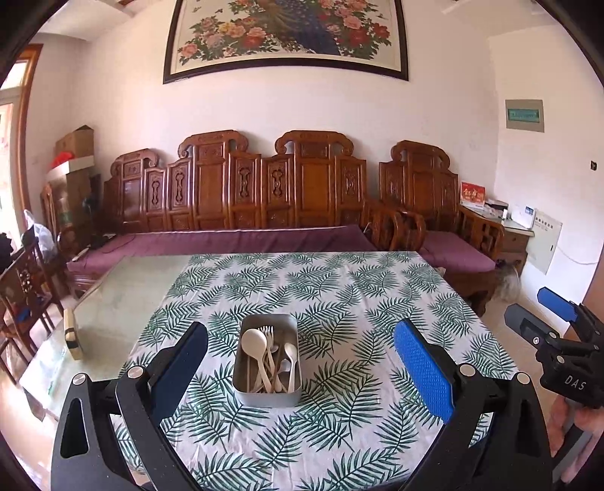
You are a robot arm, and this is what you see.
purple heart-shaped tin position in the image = Not visible
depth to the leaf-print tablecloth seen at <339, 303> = 64cm
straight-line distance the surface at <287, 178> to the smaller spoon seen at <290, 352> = 124cm
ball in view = No
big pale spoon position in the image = <254, 342>
